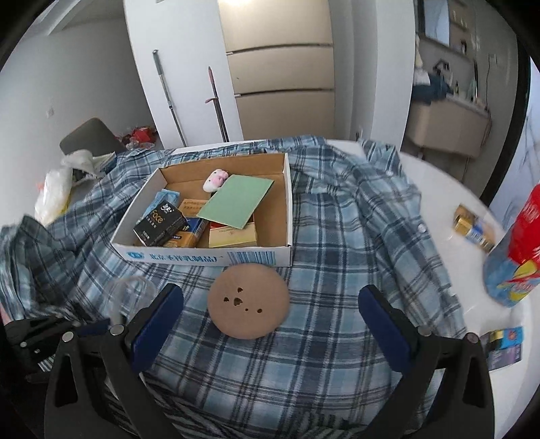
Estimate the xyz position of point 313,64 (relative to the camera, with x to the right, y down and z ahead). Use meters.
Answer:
(0.215, -0.775, 0.759)

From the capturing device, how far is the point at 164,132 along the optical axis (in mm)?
1589

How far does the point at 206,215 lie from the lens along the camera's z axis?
0.828ft

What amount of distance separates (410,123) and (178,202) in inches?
56.66

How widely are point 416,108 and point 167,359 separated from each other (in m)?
1.520

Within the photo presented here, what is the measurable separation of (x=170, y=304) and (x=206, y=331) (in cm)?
11.7

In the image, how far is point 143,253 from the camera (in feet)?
0.734

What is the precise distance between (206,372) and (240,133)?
1.706 meters

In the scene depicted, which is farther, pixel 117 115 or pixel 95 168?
pixel 117 115

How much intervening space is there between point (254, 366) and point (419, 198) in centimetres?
30.9

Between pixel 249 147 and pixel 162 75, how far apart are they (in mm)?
1514

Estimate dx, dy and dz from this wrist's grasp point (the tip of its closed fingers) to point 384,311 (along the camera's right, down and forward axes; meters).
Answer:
(0.051, 0.002, -0.052)

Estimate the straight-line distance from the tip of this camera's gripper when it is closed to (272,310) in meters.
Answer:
0.067

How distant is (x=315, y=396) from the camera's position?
13.1 cm

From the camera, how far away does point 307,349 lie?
0.539ft

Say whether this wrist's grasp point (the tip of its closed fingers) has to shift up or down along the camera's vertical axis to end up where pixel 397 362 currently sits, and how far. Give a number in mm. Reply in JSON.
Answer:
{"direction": "down", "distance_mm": 18}

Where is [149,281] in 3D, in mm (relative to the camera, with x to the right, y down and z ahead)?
(-154, 71, 229)

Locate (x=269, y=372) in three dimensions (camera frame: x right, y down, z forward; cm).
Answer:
(0.0, 13.2, 15.2)

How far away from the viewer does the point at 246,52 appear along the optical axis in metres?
0.737

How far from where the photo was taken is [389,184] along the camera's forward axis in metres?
0.252

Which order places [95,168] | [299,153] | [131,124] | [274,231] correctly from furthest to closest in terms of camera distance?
[131,124], [95,168], [299,153], [274,231]

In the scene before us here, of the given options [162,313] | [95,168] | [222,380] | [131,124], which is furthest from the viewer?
[131,124]

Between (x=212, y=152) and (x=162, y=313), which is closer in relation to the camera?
(x=162, y=313)

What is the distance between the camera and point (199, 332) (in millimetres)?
183

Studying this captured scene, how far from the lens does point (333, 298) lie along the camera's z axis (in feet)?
0.645

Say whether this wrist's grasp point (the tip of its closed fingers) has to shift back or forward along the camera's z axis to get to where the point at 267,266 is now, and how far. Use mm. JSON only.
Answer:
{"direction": "forward", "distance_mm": 83}

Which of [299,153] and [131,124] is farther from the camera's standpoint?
[131,124]
